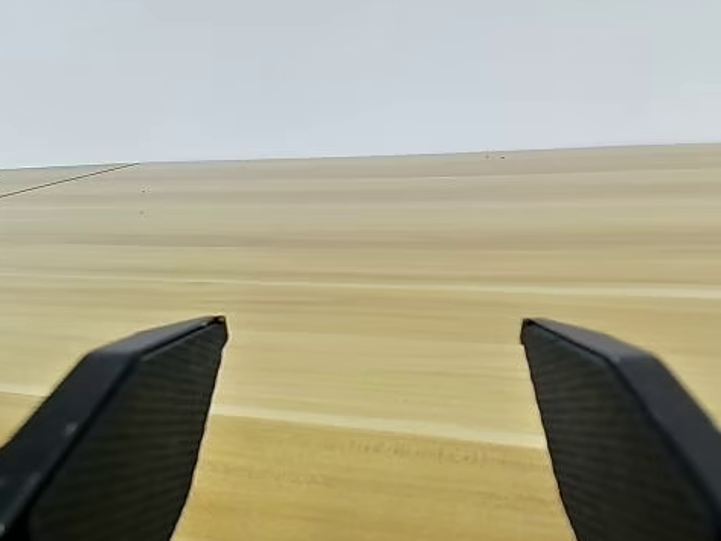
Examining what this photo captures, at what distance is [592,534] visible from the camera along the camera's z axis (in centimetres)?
7.0

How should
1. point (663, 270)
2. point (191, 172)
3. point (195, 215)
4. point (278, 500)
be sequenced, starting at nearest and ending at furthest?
1. point (278, 500)
2. point (663, 270)
3. point (195, 215)
4. point (191, 172)

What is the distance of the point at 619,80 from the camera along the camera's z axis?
19.54 inches

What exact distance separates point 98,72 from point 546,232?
59.4 centimetres

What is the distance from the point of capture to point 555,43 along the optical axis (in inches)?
19.37

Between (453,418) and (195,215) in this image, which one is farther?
(195,215)

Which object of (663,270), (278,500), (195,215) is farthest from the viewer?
(195,215)

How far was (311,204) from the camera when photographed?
1.486ft

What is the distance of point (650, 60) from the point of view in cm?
48.3

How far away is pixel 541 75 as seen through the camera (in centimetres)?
50.7

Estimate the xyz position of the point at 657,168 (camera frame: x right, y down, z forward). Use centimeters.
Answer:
(29.8, -10.2, 46.0)

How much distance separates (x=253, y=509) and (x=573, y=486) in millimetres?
106

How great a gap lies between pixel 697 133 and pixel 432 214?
1.151 feet

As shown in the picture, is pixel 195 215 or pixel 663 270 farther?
pixel 195 215

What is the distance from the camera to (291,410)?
7.34 inches

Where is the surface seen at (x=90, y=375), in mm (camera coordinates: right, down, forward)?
(-38, 15, 65)

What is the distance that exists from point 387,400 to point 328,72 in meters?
0.464

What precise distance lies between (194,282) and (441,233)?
0.591 ft

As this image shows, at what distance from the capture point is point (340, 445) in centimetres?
16.7

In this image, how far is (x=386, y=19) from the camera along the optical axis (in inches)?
20.11

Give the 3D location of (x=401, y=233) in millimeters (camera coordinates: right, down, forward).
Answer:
(32, -28, 354)

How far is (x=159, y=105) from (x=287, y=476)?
586 millimetres
